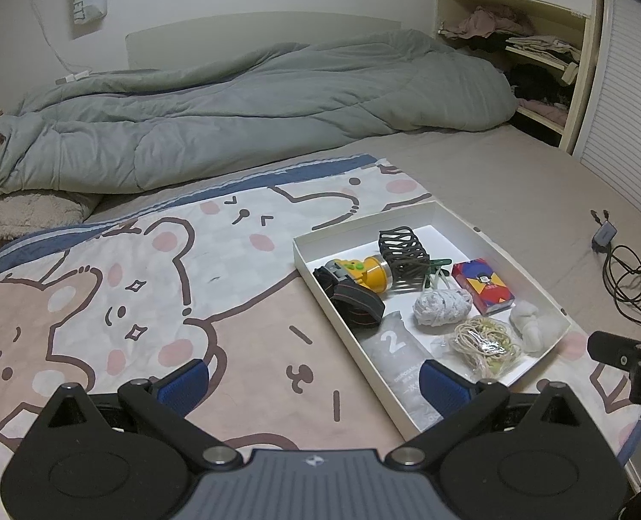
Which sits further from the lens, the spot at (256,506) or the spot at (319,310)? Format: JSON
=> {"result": "spot at (319,310)"}
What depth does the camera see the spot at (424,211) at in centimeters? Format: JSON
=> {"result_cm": 53.2}
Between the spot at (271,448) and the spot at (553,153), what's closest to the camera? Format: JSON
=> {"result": "spot at (271,448)"}
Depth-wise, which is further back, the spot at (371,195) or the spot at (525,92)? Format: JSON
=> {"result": "spot at (525,92)"}
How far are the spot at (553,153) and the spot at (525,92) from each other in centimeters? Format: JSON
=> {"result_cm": 40.5}
